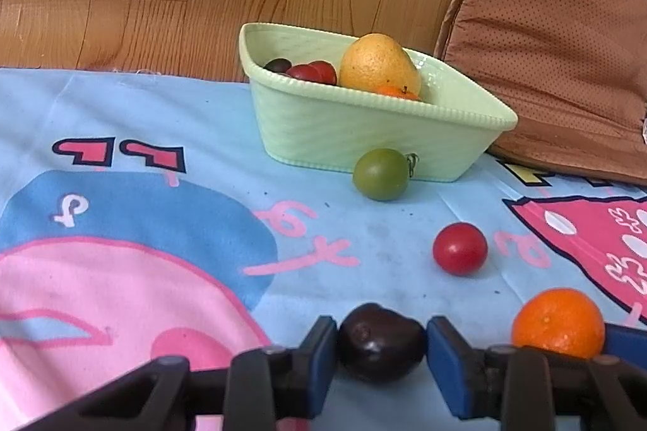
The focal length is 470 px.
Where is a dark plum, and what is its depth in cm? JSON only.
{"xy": [380, 344], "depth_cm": 14.3}
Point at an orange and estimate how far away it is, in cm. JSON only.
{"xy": [558, 322], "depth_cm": 16.8}
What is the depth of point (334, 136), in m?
0.249
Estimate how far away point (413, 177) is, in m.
0.286
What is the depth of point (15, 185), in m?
0.170
